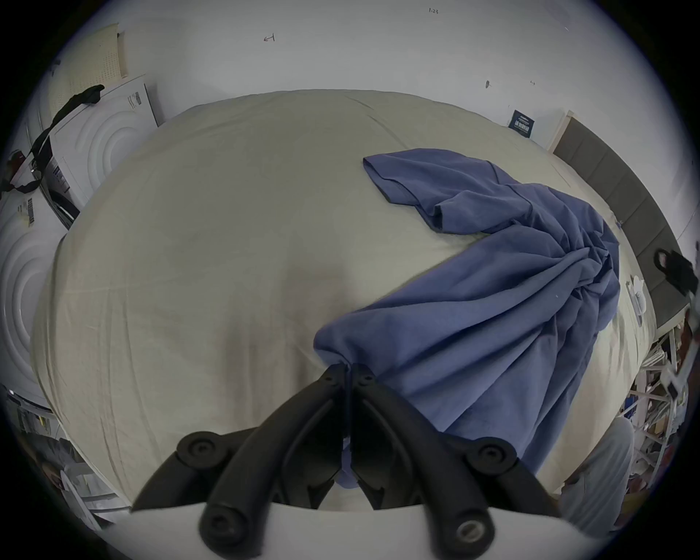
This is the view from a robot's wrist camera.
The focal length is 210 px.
> What depth would a depth sensor at the camera report for the spot at <316, 338>? In m, please. A rough figure will do. Just the number.
0.12
> Distance, the spot at <316, 338> to the spot at <444, 161>? In m, please. A rough figure will do. Just the number.
0.27
> How far is the spot at <460, 300> from me, looking through this camera? In m, please. A rough figure will do. Just the number.
0.15
> What's the spatial distance between the spot at <329, 422> and the spot at <407, 201>? In m, please. A rough figure will do. Just the number.
0.20
> Given the spot at <444, 161> and the spot at <407, 201>, return the one closer to the camera.
spot at <407, 201>
> Estimate the distance between the camera and the spot at <262, 279>. In m, please. A rough figure will do. Just the number.
0.15
